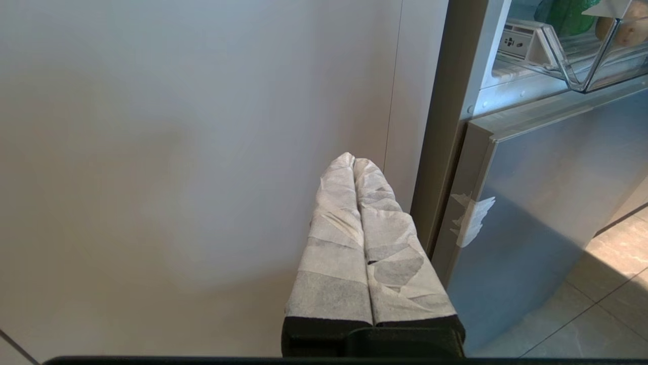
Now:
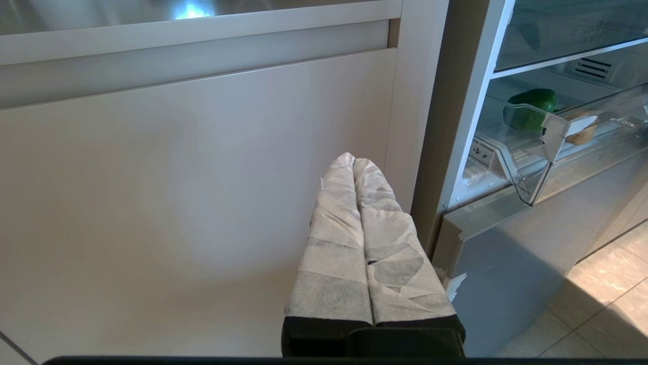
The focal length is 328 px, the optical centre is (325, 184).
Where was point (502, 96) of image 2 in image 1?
out of view
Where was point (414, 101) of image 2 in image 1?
out of view
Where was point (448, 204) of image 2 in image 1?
[474, 108]
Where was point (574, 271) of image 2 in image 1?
[593, 243]
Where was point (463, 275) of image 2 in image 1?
[492, 199]
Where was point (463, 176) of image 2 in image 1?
[493, 74]
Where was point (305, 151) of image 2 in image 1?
out of view
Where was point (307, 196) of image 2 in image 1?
[298, 52]
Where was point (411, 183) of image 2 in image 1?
[431, 71]
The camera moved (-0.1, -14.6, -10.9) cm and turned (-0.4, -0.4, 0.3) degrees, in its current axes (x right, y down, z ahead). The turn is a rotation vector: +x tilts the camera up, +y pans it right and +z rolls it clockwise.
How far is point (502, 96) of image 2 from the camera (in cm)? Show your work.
In image 1: out of view, so can't triangulate
Estimated depth ≈ 65.1 cm
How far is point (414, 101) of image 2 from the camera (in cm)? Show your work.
In image 1: out of view, so can't triangulate
Estimated depth ≈ 43.0 cm
